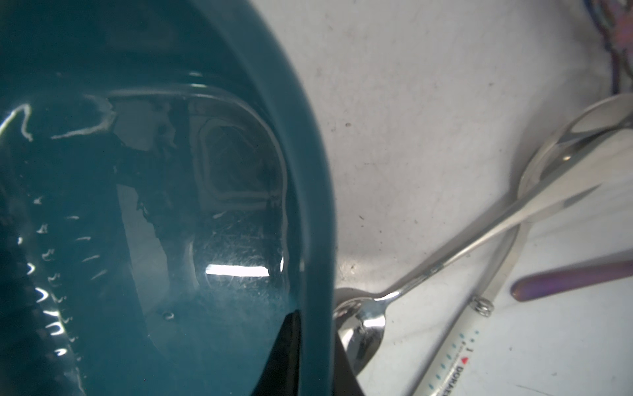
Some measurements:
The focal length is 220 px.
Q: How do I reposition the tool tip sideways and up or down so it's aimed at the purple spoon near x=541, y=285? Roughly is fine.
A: right by 0.11 m; up by 0.01 m
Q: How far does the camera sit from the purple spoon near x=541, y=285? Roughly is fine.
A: ~0.11 m
